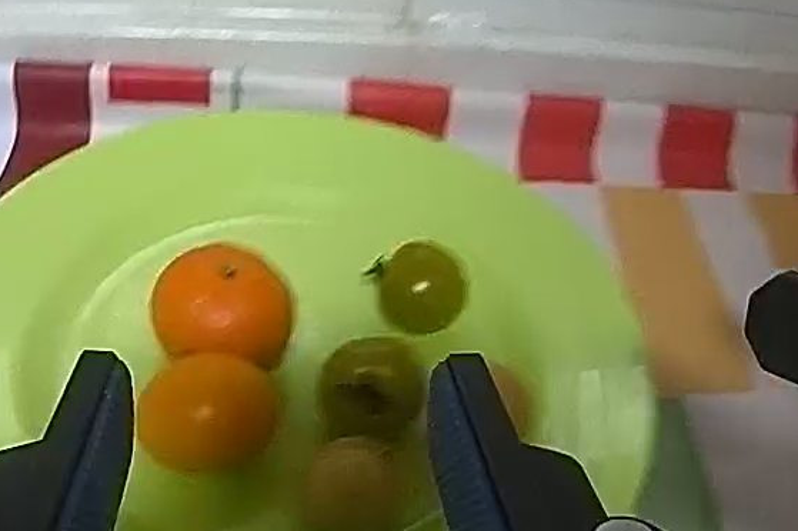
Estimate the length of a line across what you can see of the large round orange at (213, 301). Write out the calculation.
Actual size ≈ 4.0 cm
Edges: (150, 294), (292, 311)
Apparent size = √((292 - 150)² + (311 - 294)²) = 143 px
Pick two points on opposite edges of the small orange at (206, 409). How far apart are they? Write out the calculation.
Actual size ≈ 3.1 cm
Edges: (206, 353), (206, 470)
Apparent size = 470 - 353 = 117 px
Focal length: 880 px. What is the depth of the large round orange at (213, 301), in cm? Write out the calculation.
Depth = focal length × actual size / apparent size = 880 × 4.0 / 143 = 24.6 cm
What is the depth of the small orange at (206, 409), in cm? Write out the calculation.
Depth = focal length × actual size / apparent size = 880 × 3.1 / 117 = 23.3 cm
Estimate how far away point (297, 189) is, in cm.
31.4
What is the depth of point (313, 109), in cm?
34.8
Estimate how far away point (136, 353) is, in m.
0.258
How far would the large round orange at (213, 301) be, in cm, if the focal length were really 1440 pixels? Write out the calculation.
Depth = focal length × actual size / apparent size = 1440 × 4.0 / 143 = 40.3 cm
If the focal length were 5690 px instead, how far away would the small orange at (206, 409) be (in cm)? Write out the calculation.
Depth = focal length × actual size / apparent size = 5690 × 3.1 / 117 = 150.8 cm
